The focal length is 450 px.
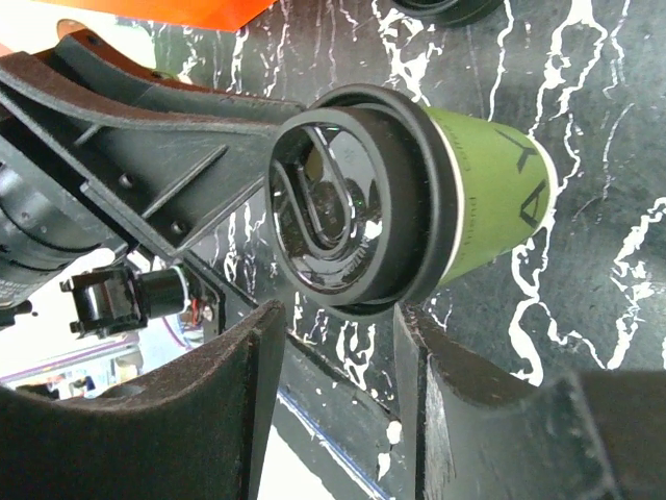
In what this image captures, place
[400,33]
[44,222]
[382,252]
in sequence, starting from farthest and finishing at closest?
[400,33] → [44,222] → [382,252]

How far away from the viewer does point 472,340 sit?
0.271 m

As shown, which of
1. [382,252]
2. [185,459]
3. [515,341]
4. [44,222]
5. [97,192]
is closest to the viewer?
[185,459]

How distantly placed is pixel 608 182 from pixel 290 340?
1.059 ft

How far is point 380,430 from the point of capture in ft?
1.178

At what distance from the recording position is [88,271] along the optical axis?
53.0 centimetres

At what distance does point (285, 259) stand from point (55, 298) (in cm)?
42.2

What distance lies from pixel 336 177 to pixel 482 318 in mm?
152

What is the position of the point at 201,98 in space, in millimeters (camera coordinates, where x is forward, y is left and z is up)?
(223, 63, 73)

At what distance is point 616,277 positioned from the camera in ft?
0.656

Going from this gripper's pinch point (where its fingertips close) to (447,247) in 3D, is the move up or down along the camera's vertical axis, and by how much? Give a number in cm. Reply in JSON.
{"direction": "up", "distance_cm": 2.0}

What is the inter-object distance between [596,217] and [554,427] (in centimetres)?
19.8

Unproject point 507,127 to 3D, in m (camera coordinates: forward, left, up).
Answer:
(0.199, -0.079, 0.055)

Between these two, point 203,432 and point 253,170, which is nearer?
point 203,432

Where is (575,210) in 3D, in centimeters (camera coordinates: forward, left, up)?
(21.0, -11.7, 1.9)

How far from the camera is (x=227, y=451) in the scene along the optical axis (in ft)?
0.278

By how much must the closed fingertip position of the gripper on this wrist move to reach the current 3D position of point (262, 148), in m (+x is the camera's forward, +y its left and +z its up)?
(0.052, 0.032, 0.064)

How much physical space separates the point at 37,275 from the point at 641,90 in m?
0.304

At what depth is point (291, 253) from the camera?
0.179m

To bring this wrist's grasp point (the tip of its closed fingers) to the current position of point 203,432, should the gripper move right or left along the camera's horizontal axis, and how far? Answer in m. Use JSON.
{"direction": "left", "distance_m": 0.022}

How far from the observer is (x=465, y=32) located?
0.795ft

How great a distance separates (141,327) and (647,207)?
1.768 ft

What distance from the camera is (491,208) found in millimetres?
162

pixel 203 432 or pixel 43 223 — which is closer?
pixel 203 432

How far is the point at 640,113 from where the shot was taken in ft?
0.601

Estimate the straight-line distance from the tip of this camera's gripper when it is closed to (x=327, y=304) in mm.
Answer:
18

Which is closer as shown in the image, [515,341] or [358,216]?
[358,216]
